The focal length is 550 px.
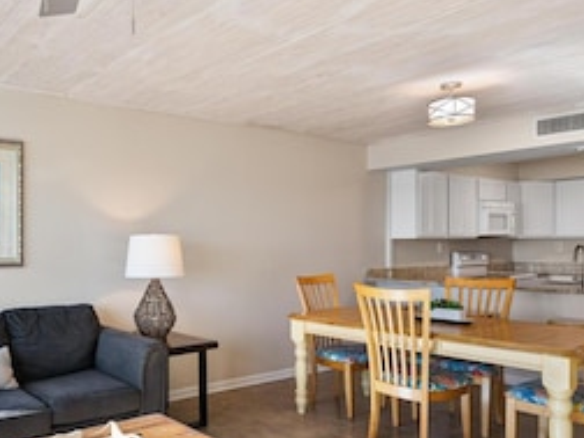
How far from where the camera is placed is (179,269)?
3.77 metres

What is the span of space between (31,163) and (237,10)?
6.01 ft

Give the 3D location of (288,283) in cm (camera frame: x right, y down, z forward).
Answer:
(-10, 62, 537)

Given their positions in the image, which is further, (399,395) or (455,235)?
(455,235)

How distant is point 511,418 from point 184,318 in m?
2.26

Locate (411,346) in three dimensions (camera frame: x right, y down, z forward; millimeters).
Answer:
(624, 753, 3490)

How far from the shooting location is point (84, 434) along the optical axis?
2.08m

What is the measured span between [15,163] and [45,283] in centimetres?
87

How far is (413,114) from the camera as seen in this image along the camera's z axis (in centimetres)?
501

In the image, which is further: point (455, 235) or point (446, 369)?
point (455, 235)

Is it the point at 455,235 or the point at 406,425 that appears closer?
the point at 406,425

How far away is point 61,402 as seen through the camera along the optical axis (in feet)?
8.73

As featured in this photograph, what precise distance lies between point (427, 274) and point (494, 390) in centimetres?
263

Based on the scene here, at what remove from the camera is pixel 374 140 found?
19.9 ft

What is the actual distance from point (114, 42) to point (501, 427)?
3.59m

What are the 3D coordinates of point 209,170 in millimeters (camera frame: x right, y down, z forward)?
(-741, -410, 4711)

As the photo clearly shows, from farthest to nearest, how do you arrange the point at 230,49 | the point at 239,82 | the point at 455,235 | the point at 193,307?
the point at 455,235 → the point at 193,307 → the point at 239,82 → the point at 230,49

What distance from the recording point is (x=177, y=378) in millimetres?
4280

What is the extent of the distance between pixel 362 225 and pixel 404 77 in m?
2.49

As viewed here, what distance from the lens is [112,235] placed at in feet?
13.0

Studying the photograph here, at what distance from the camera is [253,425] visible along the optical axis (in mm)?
3812

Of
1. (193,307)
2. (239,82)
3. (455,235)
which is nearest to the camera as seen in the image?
(239,82)

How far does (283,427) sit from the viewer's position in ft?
12.5
